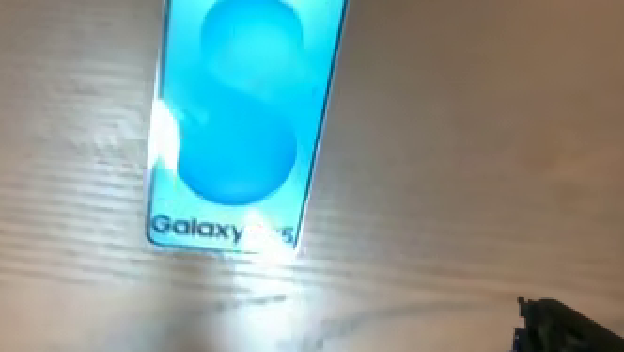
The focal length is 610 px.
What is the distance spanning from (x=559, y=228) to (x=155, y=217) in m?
0.195

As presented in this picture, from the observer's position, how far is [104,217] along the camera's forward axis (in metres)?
0.269

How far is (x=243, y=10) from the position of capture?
0.224 meters

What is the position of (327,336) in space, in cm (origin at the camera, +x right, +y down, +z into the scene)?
(0.7, 8.1, 32.5)

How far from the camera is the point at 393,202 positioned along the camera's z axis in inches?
11.47

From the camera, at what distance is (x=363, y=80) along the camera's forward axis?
25.8 centimetres

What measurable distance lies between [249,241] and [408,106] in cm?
9.2

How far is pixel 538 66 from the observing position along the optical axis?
0.886 feet

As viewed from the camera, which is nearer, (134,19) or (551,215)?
(134,19)

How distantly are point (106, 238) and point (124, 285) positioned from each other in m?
0.028

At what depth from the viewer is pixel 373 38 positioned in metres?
0.250

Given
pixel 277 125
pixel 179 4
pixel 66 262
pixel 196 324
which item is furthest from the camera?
pixel 196 324

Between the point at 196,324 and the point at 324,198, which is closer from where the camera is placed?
the point at 324,198

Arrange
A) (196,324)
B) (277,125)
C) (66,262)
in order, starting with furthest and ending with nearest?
(196,324) > (66,262) > (277,125)

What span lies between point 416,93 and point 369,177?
44mm

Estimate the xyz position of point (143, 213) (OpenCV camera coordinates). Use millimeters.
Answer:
(-76, 17, 271)

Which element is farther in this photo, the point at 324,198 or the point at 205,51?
the point at 324,198

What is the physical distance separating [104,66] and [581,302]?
0.884 ft

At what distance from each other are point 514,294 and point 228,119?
7.14 inches

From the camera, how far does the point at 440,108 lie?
0.891 ft

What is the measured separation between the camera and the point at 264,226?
10.70 inches

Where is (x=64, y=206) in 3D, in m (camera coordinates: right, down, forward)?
(-0.110, 0.014, 0.262)

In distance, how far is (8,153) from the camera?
0.805 feet
